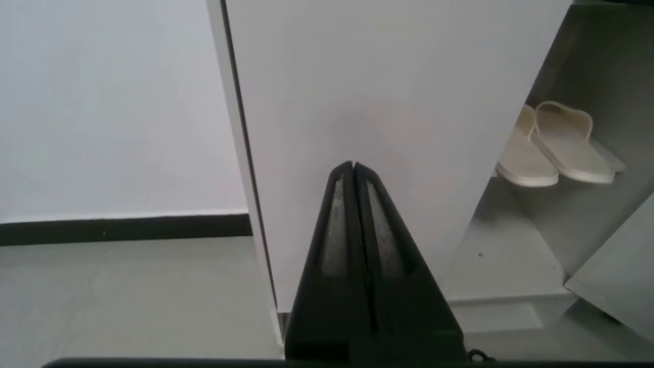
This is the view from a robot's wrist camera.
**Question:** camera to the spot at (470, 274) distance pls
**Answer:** That's 59.9 cm.

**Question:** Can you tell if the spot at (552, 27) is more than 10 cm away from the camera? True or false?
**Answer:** true

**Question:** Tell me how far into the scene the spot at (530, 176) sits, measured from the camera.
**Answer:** 42.2 cm from the camera.

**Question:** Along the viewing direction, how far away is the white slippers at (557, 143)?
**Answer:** It's roughly 48.1 cm from the lens.

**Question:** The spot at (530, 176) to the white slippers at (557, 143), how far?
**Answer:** I get 10.8 cm.

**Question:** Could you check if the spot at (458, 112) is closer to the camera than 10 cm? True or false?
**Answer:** false

